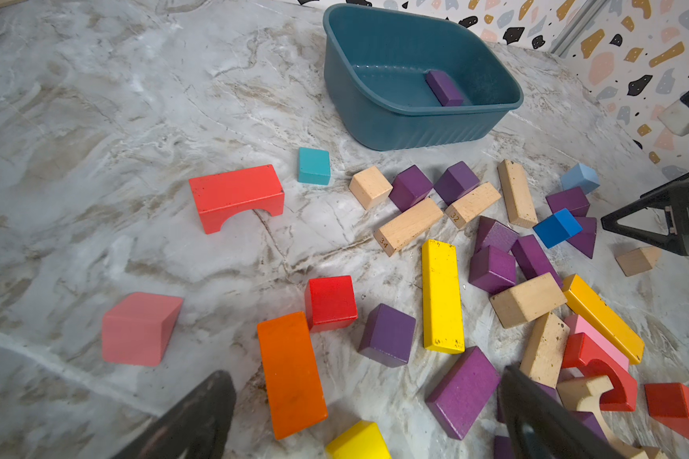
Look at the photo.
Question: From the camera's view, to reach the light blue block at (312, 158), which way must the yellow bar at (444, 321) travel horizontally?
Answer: Left

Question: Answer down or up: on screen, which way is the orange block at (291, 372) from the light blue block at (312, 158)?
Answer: Down

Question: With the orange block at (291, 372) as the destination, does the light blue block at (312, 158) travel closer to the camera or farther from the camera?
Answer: Closer

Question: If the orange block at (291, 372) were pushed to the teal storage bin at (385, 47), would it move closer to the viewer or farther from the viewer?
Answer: Farther

